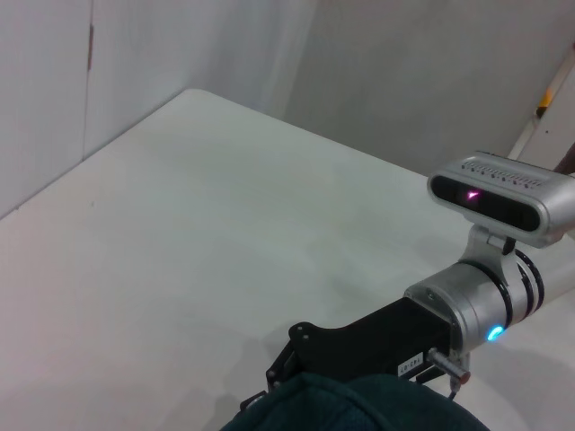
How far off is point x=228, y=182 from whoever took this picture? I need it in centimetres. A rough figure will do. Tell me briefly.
In this image, the depth of point x=228, y=182 is roughly 63 centimetres.
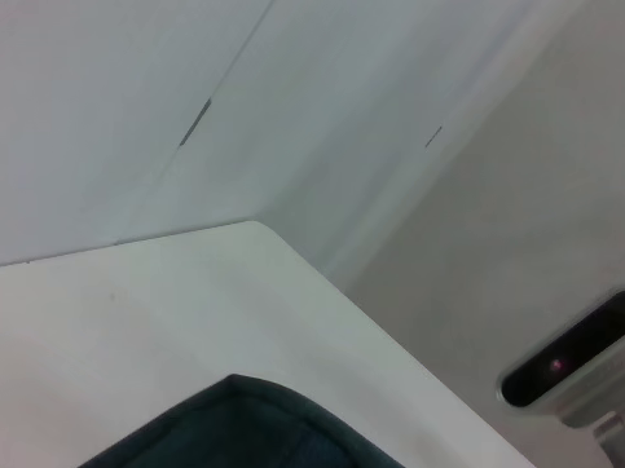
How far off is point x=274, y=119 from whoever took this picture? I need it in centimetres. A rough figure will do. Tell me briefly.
In this image, the depth of point x=274, y=119 is roughly 71 centimetres.
